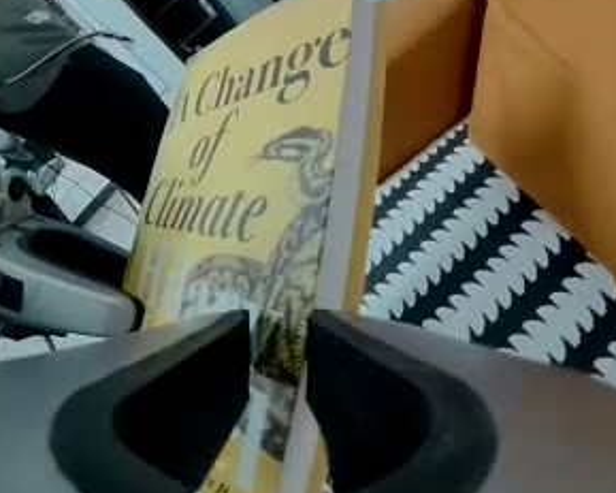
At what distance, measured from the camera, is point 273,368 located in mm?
118

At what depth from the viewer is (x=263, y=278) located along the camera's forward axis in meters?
0.120

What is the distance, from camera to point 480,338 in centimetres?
27.8

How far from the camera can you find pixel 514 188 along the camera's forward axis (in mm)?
304

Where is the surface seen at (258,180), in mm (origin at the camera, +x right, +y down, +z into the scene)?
(-19, -25, 124)

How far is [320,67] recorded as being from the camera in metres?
0.113

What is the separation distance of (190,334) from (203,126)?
0.102m

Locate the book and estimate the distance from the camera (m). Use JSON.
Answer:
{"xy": [252, 191], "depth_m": 0.125}

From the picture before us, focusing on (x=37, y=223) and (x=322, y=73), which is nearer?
(x=322, y=73)

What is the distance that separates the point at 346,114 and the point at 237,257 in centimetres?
6.9

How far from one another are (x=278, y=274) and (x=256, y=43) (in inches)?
4.23

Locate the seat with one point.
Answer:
[497,259]

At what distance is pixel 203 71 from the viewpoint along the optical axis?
0.158 m

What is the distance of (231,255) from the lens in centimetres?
12.9

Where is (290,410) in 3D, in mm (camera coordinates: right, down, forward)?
(-5, 58, 115)

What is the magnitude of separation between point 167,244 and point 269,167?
2.71 inches

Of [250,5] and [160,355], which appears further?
[250,5]

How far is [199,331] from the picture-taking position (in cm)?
9.0

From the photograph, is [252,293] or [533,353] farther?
[533,353]
